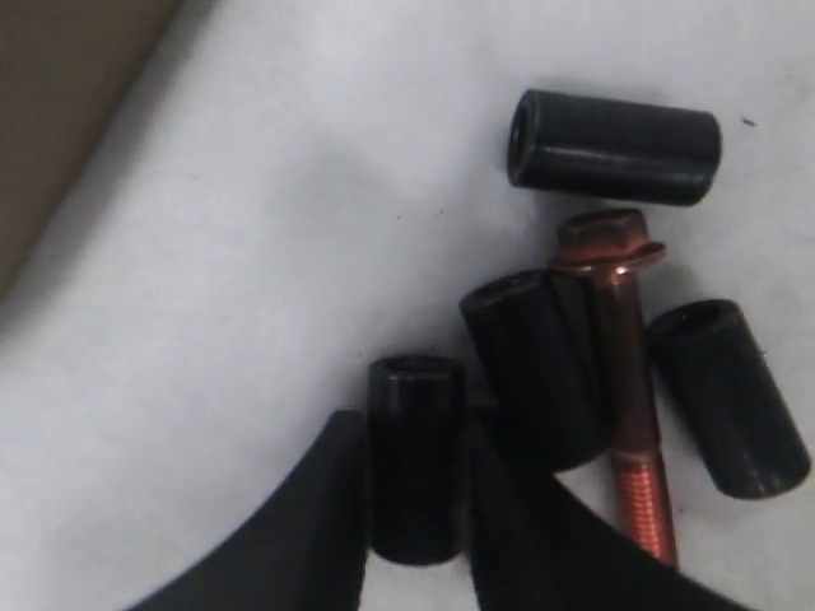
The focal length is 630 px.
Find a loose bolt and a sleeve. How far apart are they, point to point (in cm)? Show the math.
Loose bolt: at (625, 383), depth ≈ 11.1 cm
Sleeve: at (415, 433), depth ≈ 10.3 cm
Gap in the image plane ≈ 3.8 cm
Depth gap = 11.1 - 10.3 = 0.8 cm
Total distance = √(gap in the image plane² + depth gap²) = √(3.8² + 0.8²) = 3.9 cm
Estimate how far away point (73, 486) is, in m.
0.121
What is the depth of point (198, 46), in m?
0.116
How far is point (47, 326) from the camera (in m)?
0.118
